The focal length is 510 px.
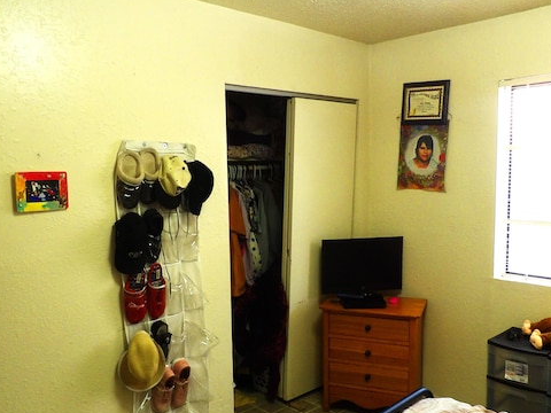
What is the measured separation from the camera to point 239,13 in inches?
114

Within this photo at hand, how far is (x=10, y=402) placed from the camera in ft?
6.91

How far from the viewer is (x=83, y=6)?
7.51 feet

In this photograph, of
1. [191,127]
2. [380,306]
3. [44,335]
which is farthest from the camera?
[380,306]

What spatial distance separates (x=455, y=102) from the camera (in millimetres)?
3228

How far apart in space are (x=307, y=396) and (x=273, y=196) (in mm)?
1443

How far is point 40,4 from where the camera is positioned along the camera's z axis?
2163 millimetres

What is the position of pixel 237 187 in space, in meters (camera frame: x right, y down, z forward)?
(-0.26, -0.13, 3.47)

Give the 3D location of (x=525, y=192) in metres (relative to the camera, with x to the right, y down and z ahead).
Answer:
(1.49, -0.09, 3.01)

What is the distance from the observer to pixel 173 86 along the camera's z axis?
8.60 ft

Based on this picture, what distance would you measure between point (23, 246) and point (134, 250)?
18.1 inches

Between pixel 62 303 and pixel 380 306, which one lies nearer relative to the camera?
pixel 62 303

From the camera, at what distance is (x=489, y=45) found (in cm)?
305

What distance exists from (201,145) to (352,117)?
1365 millimetres

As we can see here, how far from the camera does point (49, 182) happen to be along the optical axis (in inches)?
86.8

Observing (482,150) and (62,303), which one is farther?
(482,150)

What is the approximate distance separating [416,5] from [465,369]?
2.23 meters

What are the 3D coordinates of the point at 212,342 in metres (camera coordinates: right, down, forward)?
(-0.35, 0.76, 2.81)

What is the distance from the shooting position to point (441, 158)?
3.29 metres

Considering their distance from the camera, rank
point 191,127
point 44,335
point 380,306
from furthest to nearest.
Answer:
1. point 380,306
2. point 191,127
3. point 44,335

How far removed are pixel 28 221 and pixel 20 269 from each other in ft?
0.66

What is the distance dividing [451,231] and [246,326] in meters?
1.53

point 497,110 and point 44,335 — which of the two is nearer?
point 44,335
